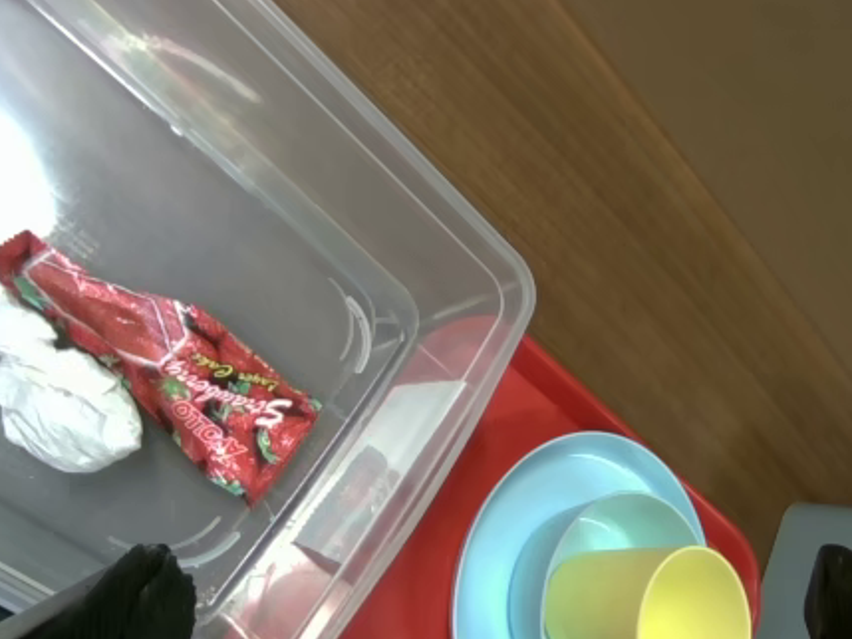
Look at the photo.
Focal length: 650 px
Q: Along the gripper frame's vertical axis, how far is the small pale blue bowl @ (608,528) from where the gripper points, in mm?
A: Move the gripper 179 mm down.
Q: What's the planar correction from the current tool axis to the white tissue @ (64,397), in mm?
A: You'd move 153 mm left and 42 mm down.
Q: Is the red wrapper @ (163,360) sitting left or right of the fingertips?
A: Left, I think.
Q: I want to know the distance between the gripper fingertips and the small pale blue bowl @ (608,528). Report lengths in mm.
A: About 285 mm straight-line.
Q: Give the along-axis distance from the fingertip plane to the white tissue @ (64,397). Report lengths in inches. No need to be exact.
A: I'd say 5 in.
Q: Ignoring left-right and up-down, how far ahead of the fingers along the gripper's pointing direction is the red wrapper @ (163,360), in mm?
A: Roughly 163 mm.
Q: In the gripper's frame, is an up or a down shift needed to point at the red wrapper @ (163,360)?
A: It's down in the gripper's frame.
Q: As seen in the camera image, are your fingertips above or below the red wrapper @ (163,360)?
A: In the camera image, the fingertips are below the red wrapper @ (163,360).
